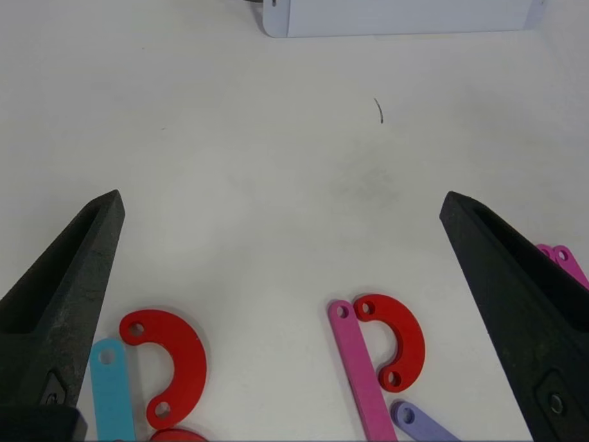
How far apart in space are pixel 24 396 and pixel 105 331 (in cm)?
20.3

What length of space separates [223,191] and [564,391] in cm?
25.5

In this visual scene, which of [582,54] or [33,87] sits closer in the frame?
[33,87]

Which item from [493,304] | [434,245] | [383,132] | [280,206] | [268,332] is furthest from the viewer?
[383,132]

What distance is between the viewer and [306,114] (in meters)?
0.361

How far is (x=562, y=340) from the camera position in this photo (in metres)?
0.082

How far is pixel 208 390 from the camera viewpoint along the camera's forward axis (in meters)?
0.256

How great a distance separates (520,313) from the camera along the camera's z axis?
9.4 cm

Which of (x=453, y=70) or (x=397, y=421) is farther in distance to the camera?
(x=453, y=70)

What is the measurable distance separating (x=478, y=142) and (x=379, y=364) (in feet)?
0.784

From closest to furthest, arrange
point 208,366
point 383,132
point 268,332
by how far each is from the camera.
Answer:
point 208,366 < point 268,332 < point 383,132

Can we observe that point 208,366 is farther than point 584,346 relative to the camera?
Yes

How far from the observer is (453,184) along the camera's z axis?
1.259 ft

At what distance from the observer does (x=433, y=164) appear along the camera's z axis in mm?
385

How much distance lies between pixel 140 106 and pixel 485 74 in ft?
1.165

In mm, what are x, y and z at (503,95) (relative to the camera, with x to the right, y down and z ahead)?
(214, -130, 451)

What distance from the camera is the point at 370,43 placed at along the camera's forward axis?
0.420 metres

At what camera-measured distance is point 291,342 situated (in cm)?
28.5

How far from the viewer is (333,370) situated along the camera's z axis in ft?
0.943

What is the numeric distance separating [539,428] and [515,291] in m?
0.027

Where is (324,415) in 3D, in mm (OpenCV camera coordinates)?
(19, 128, 274)

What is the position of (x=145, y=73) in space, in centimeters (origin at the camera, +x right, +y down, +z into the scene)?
(-12.2, -12.0, 32.6)
